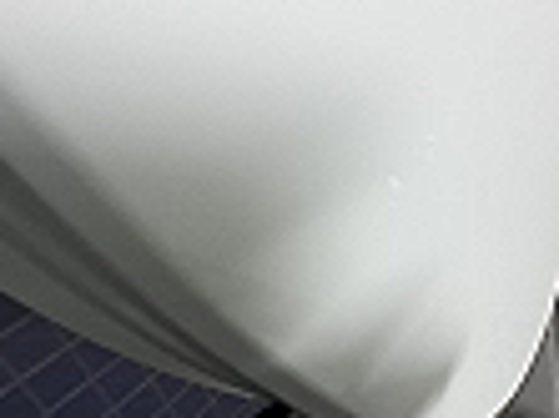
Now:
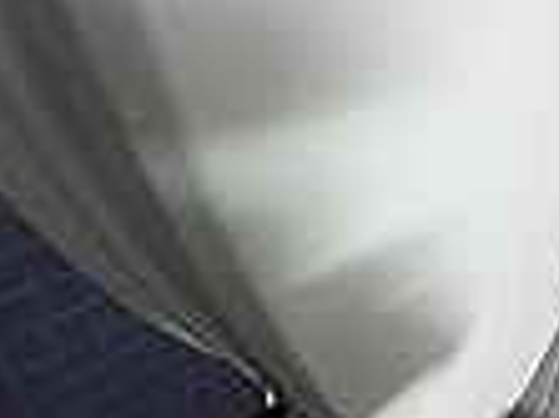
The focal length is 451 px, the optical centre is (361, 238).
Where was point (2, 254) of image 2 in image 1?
[52, 350]
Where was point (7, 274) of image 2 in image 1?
[62, 368]
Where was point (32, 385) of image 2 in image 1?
out of view
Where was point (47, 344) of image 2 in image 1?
out of view
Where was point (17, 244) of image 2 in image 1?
[63, 336]
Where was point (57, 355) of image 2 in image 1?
out of view
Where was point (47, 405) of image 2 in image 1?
out of view
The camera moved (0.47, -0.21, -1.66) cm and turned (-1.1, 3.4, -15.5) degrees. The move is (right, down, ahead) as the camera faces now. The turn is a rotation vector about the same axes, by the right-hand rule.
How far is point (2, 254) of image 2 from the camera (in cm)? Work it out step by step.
Same point in image 1: (52, 350)
Lens distortion: small
Corrected for the turn = (52, 350) rotated by (1.1, -3.4, 15.5) degrees = (-7, 252)
Parallax in x = -7 - 2 = -9 px, too small to triangulate
Depth by eye ≈ 48.7 cm
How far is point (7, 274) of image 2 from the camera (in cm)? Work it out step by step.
Same point in image 1: (62, 368)
Lens distortion: small
Corrected for the turn = (62, 368) rotated by (1.1, -3.4, 15.5) degrees = (-1, 273)
Parallax in x = -1 - 7 = -8 px, too small to triangulate
Depth by eye ≈ 49.6 cm
